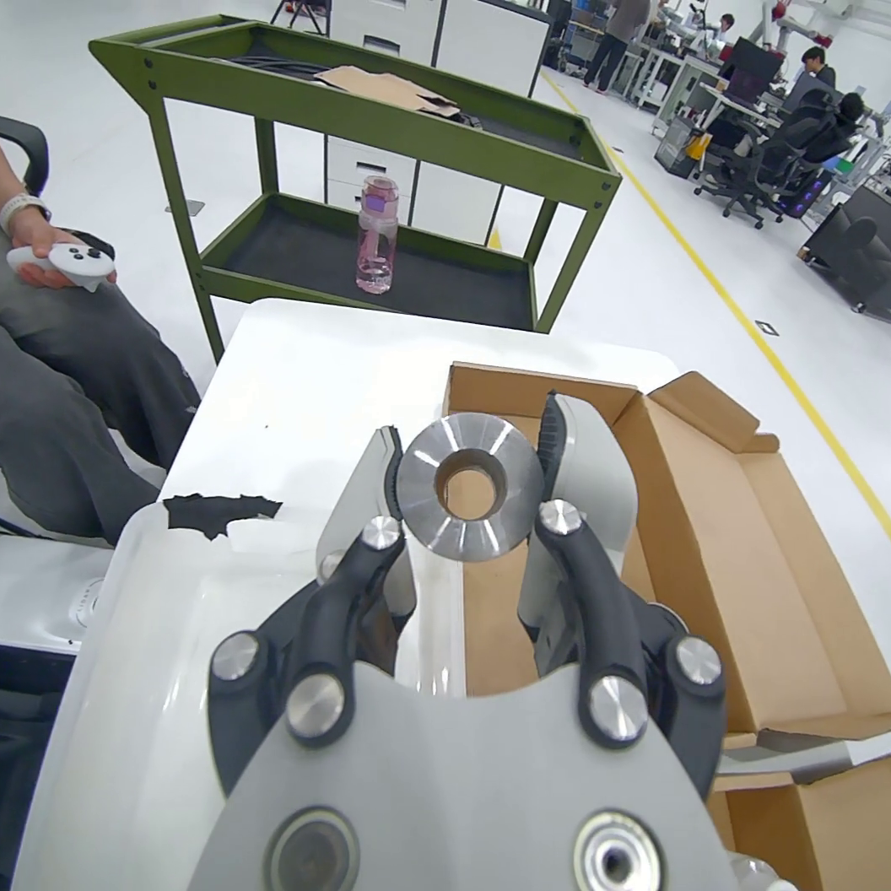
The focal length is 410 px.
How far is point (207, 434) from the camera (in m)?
0.385
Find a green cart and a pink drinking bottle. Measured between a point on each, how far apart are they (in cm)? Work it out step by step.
Green cart: at (362, 99), depth ≈ 48.7 cm
Pink drinking bottle: at (375, 247), depth ≈ 80.5 cm
Offset across the image ≈ 8.0 cm
Depth offset = 80.5 - 48.7 = 31.8 cm
Straight-line distance = √(offset across the image² + depth offset²) = √(8.0² + 31.8²) = 32.8 cm
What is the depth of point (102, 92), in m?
2.143
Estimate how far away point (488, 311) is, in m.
0.903
